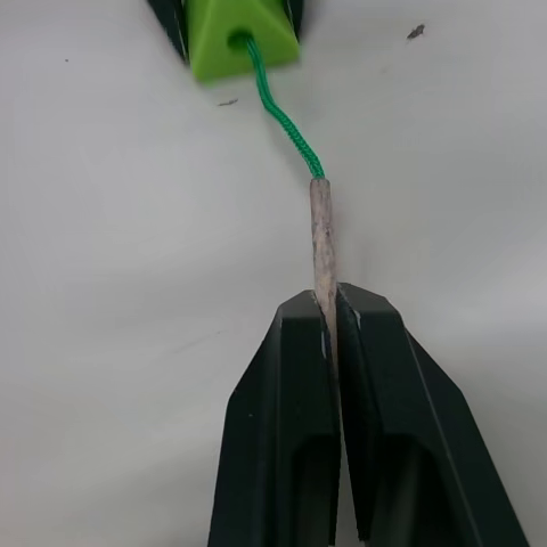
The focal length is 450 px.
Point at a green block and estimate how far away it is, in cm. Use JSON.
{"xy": [219, 23], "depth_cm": 11.8}
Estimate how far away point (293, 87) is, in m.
0.124
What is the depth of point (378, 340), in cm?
7.1
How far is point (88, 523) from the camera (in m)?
0.086
